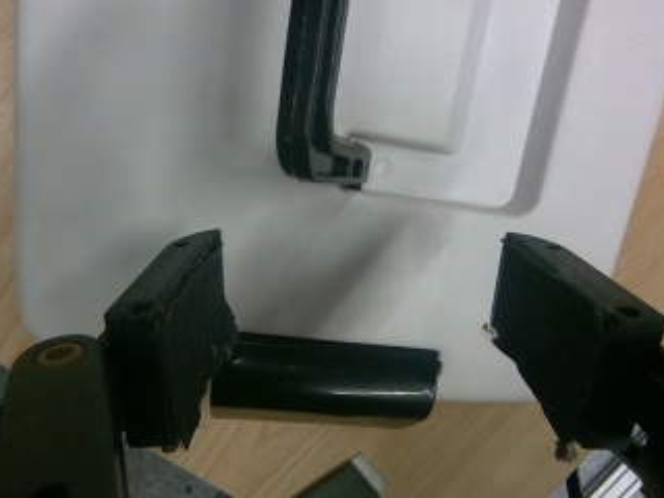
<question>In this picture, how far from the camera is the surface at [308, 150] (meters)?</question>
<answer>About 0.082 m.</answer>
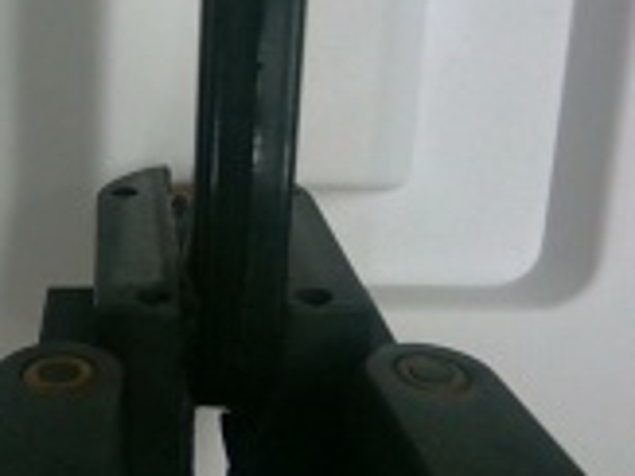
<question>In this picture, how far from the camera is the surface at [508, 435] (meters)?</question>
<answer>About 0.074 m.</answer>
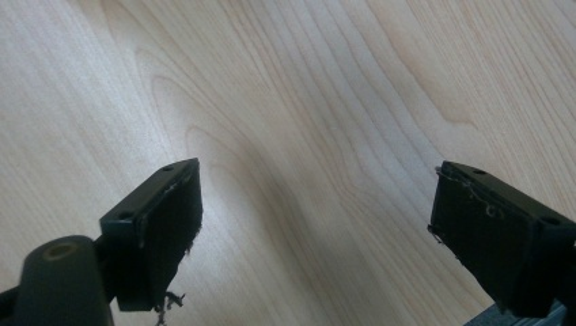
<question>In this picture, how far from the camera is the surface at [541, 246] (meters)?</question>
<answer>About 0.062 m.</answer>
